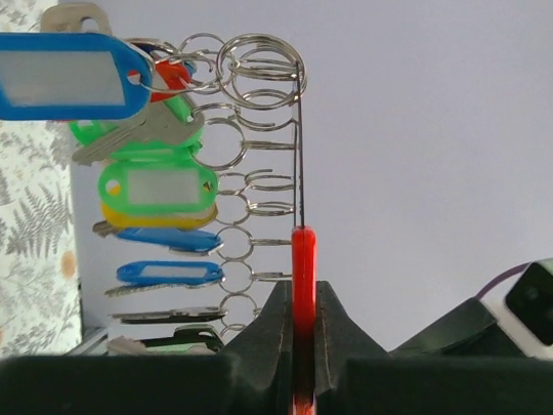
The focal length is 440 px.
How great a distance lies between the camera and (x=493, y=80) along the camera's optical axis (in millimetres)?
702

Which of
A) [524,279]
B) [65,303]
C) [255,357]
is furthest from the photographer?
[65,303]

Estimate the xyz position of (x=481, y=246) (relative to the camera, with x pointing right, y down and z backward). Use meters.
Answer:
(0.351, 0.066, -0.720)

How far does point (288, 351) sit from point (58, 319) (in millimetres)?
632

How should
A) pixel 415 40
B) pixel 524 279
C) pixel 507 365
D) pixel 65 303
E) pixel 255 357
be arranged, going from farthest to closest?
pixel 415 40, pixel 65 303, pixel 524 279, pixel 255 357, pixel 507 365

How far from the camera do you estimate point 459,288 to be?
727mm

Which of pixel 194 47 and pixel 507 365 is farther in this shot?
pixel 194 47

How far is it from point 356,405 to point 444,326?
24.8 cm

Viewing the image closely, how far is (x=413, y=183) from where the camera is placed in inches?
28.42

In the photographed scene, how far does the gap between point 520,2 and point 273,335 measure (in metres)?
0.803

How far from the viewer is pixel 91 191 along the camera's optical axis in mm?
742

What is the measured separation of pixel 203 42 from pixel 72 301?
0.448 m

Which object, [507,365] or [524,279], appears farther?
[524,279]

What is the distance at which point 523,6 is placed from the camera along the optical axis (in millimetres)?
691

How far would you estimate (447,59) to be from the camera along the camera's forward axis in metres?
0.705

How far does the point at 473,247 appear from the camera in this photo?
2.365ft

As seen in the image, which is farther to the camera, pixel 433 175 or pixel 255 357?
pixel 433 175

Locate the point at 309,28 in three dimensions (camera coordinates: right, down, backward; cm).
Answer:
(5.6, -28.8, -71.9)

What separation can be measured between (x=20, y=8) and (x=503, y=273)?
0.802m

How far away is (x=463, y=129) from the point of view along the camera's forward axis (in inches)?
27.96

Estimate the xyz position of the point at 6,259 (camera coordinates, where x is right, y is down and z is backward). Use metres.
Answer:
(-0.306, 0.060, -0.523)

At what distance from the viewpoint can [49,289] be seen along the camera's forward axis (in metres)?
0.607

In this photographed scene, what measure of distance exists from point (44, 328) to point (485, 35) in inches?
30.93
